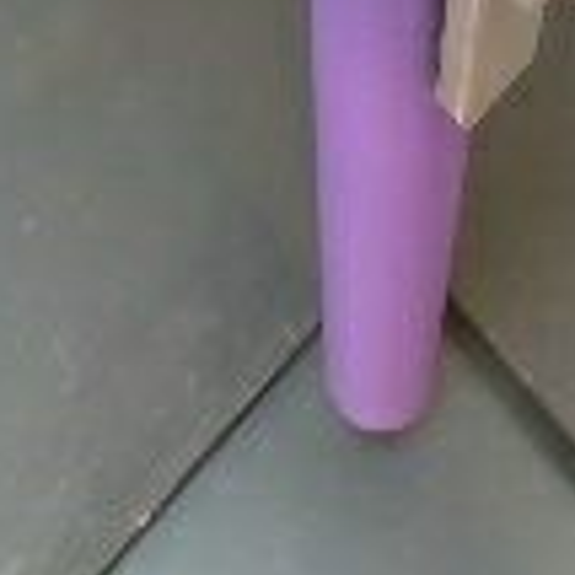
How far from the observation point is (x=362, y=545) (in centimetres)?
26.0

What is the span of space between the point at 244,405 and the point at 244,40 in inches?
3.35

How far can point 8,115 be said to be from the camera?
224 millimetres

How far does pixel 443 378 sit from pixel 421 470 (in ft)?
0.079

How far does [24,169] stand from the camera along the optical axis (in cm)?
22.8

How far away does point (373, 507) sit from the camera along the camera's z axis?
263 mm

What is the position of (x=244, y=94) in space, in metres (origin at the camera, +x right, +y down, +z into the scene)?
(-0.013, -0.044, 0.253)

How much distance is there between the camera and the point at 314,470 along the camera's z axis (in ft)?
0.881

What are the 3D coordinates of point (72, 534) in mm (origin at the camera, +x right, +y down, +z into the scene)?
(-60, 52, 250)

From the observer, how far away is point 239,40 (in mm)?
250

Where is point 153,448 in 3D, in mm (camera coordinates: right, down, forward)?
(-39, 35, 257)

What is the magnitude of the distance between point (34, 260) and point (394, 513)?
0.393 feet

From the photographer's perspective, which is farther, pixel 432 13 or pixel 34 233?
pixel 34 233

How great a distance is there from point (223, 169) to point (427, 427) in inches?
3.51

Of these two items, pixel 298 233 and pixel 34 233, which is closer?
pixel 34 233

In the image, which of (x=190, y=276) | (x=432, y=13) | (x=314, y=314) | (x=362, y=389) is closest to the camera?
(x=432, y=13)

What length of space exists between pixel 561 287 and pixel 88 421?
14.2 centimetres

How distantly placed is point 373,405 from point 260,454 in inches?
1.99

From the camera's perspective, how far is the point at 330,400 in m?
0.276

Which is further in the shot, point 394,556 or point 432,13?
point 394,556

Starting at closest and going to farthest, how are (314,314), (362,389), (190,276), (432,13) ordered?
(432,13) < (362,389) < (190,276) < (314,314)

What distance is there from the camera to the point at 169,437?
26.0 cm

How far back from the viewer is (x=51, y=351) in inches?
9.42
